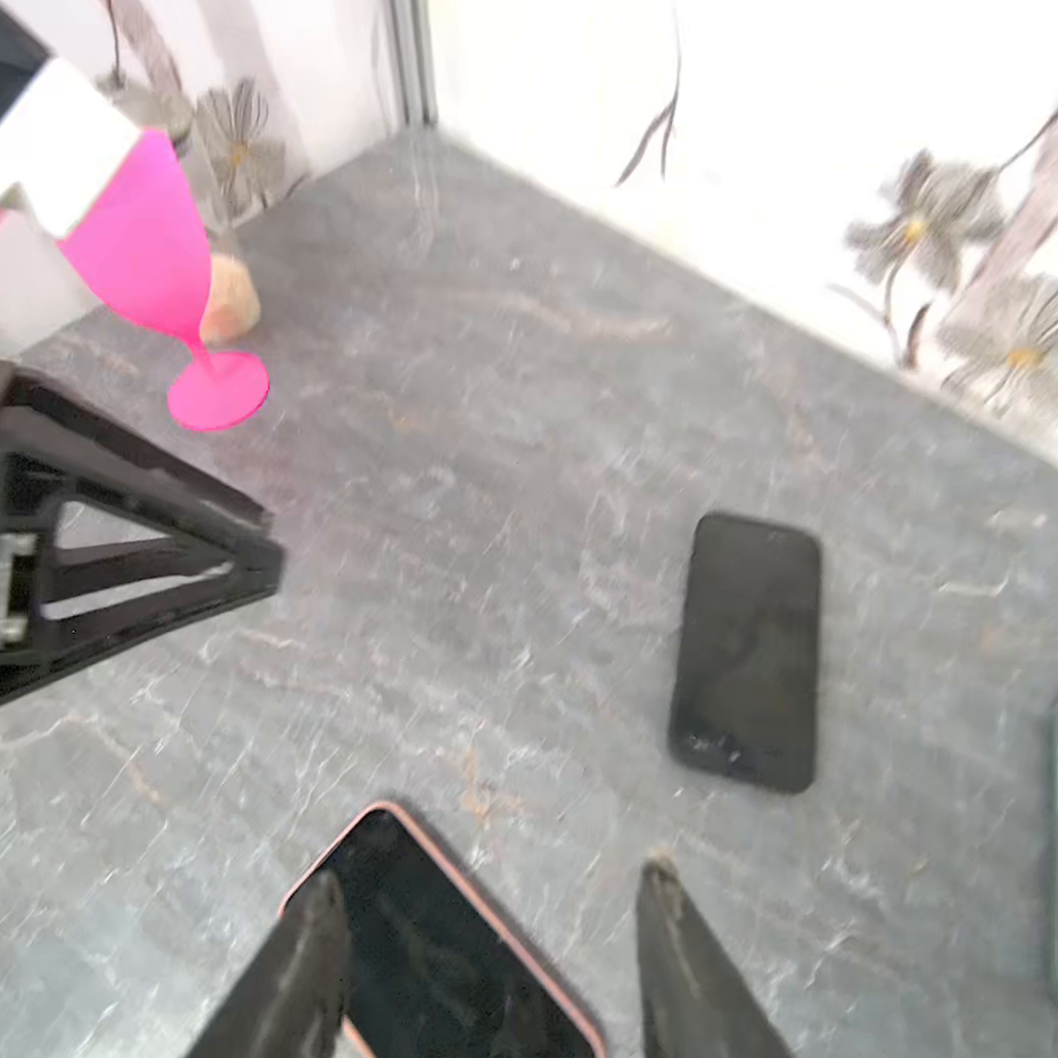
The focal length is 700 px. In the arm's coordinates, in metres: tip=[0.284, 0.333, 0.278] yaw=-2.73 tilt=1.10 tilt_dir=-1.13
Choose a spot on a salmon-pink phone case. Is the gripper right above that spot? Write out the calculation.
Salmon-pink phone case: at (578, 1018)
Going straight down, the gripper lands at: (512, 1017)
Offset right in the picture ≈ 0.029 m
Offset up in the picture ≈ -0.001 m
Picture right, in the arm's axes = (cos(yaw), sin(yaw)) = (cos(-2.73), sin(-2.73)) = (-0.916, -0.400)
Picture up, in the arm's axes = (-sin(yaw), cos(yaw)) = (0.400, -0.916)
Move = offset right × picture right + offset up × picture up = 0.029 × (-0.916, -0.400) + (-0.001) × (0.400, -0.916) = (-0.027, -0.011) m
Goal = tip + move = (0.284, 0.333) + (-0.027, -0.011) = (0.257, 0.322) m
Distance to move = √((-0.027)² + (-0.011)²) = 0.029 m
Lined up (within 0.02 m)? 0.029 ≥ 0.02, so no
